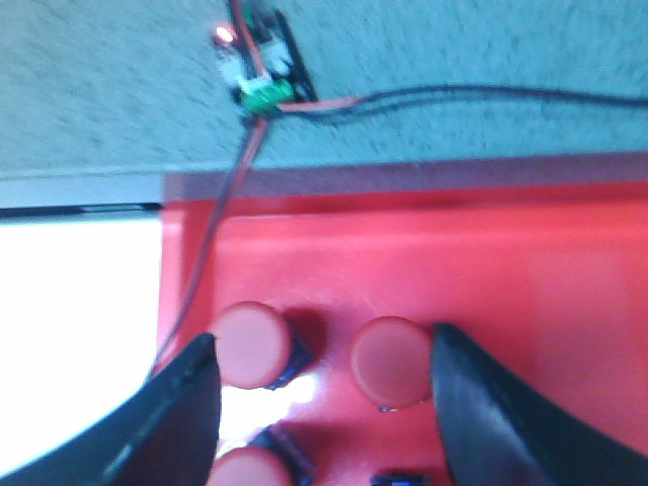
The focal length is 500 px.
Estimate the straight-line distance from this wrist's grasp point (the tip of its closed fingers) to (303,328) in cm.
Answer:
17.7

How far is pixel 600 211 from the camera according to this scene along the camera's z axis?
11.42 inches

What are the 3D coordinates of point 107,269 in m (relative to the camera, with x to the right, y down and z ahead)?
(-0.133, 0.024, 0.313)

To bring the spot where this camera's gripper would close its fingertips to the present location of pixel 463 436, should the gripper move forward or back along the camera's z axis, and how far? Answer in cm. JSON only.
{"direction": "back", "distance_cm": 2.3}

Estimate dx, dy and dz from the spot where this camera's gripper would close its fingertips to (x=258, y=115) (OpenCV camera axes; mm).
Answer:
(-30, -81, 97)

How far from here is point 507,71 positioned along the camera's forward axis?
0.22 metres

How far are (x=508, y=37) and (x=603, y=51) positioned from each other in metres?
0.04

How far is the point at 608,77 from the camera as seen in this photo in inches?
8.37

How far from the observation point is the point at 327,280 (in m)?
0.30

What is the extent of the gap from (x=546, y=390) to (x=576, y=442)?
0.23 metres

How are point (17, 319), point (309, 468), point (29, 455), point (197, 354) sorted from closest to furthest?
point (197, 354) → point (309, 468) → point (29, 455) → point (17, 319)

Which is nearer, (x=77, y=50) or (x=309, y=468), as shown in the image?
(x=77, y=50)

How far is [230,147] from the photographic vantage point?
0.22 m

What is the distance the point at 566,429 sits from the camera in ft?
0.24

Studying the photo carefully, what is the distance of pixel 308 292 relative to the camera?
0.969 ft

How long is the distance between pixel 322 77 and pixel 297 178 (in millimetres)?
46

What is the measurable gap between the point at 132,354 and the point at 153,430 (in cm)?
24.5

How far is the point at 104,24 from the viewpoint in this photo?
24.0 cm

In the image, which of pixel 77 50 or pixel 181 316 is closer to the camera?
pixel 77 50

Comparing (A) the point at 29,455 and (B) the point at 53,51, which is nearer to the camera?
(B) the point at 53,51

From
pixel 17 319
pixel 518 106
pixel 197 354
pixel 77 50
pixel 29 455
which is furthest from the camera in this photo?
pixel 17 319

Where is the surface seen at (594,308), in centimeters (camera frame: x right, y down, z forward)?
(15.2, 4.3, 27.9)

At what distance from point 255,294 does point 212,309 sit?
2.7cm

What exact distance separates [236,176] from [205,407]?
137mm

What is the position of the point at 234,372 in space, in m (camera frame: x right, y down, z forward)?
(-0.037, 0.060, 0.214)

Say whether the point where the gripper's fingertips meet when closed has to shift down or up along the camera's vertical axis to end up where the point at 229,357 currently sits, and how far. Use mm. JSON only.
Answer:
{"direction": "down", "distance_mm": 23}

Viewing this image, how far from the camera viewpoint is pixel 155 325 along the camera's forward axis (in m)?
0.28
